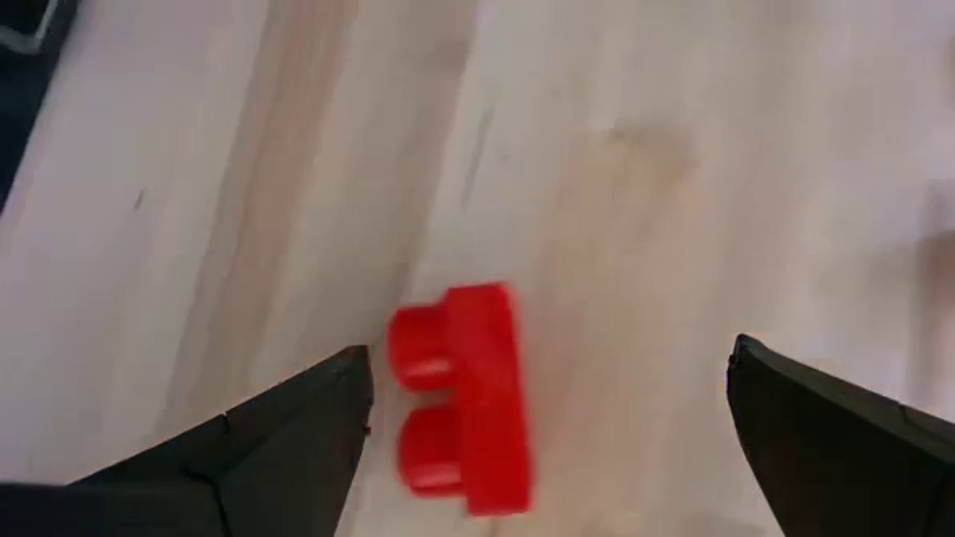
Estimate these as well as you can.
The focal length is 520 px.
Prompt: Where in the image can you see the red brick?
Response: (x=461, y=397)

